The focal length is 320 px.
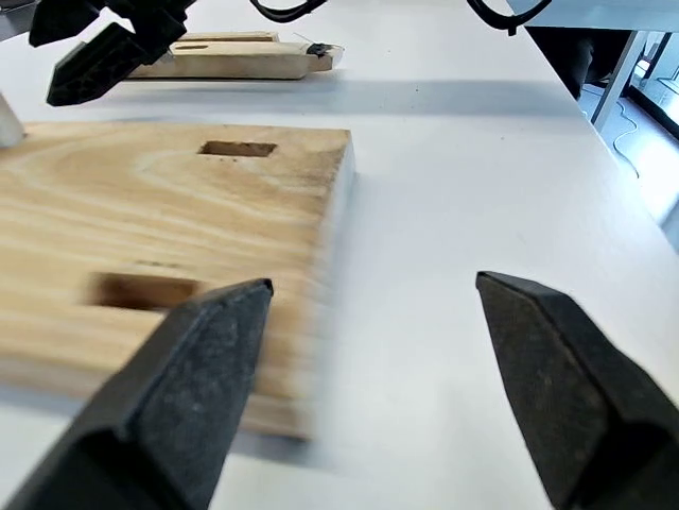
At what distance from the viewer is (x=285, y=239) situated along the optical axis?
0.14 meters

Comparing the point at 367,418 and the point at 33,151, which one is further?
the point at 33,151

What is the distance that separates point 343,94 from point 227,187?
0.20 metres

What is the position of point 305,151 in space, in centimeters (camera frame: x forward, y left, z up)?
(18.2, 3.0, 6.8)

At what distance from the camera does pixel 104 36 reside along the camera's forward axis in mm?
237

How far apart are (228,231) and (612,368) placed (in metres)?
0.13

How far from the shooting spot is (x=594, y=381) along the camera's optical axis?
0.05m

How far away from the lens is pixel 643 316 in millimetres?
140

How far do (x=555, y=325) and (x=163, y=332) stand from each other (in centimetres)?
7.5

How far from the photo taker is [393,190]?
202mm

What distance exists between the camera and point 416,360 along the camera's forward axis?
0.12m

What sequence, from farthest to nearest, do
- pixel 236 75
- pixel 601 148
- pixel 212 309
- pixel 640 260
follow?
1. pixel 236 75
2. pixel 601 148
3. pixel 640 260
4. pixel 212 309

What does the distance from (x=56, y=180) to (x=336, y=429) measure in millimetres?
191

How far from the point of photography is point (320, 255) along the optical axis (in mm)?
138

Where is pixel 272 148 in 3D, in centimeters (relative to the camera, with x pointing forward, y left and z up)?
(18.9, 5.1, 7.3)

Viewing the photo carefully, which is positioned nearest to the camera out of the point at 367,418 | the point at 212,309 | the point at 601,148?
the point at 212,309

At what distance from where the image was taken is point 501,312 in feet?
0.27

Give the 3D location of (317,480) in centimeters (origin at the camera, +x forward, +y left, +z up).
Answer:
(9.8, 1.2, -6.4)

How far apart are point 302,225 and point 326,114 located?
17.8 cm

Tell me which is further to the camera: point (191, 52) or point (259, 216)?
point (191, 52)

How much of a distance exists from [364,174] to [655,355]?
175mm

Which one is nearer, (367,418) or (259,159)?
(367,418)

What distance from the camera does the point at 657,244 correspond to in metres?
0.17
